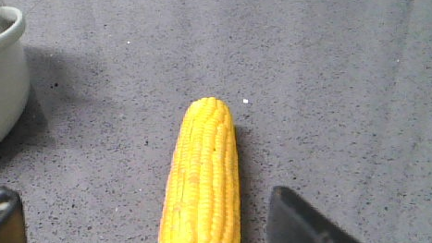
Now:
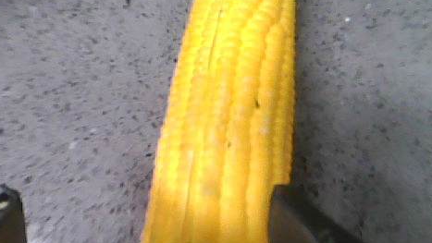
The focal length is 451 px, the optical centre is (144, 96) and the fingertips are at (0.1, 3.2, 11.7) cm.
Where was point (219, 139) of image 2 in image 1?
[197, 162]
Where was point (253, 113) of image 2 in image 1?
[213, 152]
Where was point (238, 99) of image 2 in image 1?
[205, 146]
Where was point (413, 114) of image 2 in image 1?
[313, 180]
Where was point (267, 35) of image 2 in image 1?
[218, 126]
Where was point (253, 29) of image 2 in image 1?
[210, 123]
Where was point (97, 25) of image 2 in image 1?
[130, 153]
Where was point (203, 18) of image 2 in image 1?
[185, 126]
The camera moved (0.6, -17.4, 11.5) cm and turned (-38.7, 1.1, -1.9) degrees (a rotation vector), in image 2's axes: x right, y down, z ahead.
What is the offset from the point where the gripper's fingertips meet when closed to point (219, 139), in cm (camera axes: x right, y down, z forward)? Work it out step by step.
In image 1: (197, 162)
Lens distortion: small
With the camera's turn undone = (197, 162) rotated by (38.7, -1.1, 1.9) degrees = (198, -166)
Parallax in y = -166 - 139 = -305 px
Pixels from centre = -166 - 96 = -262 px
Depth = (focal length × move down - pixels from centre × move ahead) / parallax = (451 × (-17.4) - (-262) × 11.5) / (-305) = (-7847.4 - (-3013)) / (-305) = -4834.4 / (-305) = 15.9 cm
Right of the camera = (x - centre x) × depth / focal length = (219 - 144) × 15.9 / 451 = 2.6 cm
Down from the camera = (y - centre y) × depth / focal length = (139 - 96) × 15.9 / 451 = 1.5 cm
From the fingertips = (right, down, depth) - fingertips = (2.6, 1.5, 15.9) - (0.1, 3.2, 11.7) = (2.5, -1.7, 4.2) cm
Would the fingertips close on that exact spot? no
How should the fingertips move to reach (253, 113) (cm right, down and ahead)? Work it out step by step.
In image 1: (213, 152)
Lens distortion: small
With the camera's turn undone = (213, 152) rotated by (38.7, -1.1, 1.9) degrees = (218, -179)
Parallax in y = -179 - 113 = -292 px
Pixels from centre = -179 - 96 = -275 px
Depth = (focal length × move down - pixels from centre × move ahead) / parallax = (451 × (-17.4) - (-275) × 11.5) / (-292) = (-7847.4 - (-3162.5)) / (-292) = -4684.9 / (-292) = 16.0 cm
Right of the camera = (x - centre x) × depth / focal length = (253 - 144) × 16.0 / 451 = 3.9 cm
Down from the camera = (y - centre y) × depth / focal length = (113 - 96) × 16.0 / 451 = 0.6 cm
From the fingertips = (right, down, depth) - fingertips = (3.9, 0.6, 16.0) - (0.1, 3.2, 11.7) = (3.8, -2.6, 4.3) cm
Would the fingertips close on that exact spot? no
